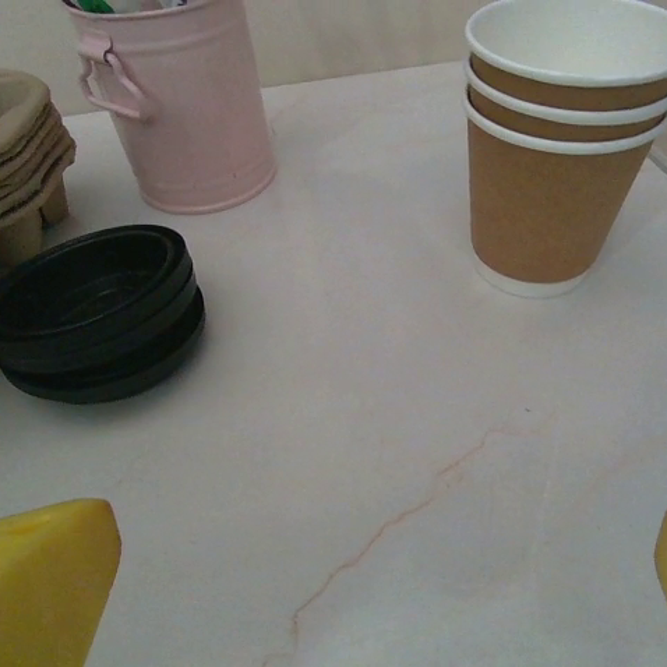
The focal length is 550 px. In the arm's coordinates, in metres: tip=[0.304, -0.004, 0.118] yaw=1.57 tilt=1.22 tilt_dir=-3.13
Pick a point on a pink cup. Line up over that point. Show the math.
Pink cup: at (175, 70)
Going straight down, the gripper lands: below the image
Offset right in the image ≈ -0.111 m
Offset up in the image ≈ 0.249 m
Image right, in the arm's axes = (cos(yaw), sin(yaw)) = (cos(1.57), sin(1.57)) = (0.001, 1.000)
Image up, in the arm's axes = (-sin(yaw), cos(yaw)) = (-1.000, 0.001)
Move = offset right · image right + offset up · image up = -0.111 · (0.001, 1.000) + 0.249 · (-1.000, 0.001) = (-0.249, -0.111) m
New position = tip + move = (0.304, -0.004) + (-0.249, -0.111) = (0.055, -0.115) m
Distance to move = √((-0.249)² + (-0.111)²) = 0.273 m
Lined up to begin with (within 0.02 m)? 0.273 ≥ 0.02, so no
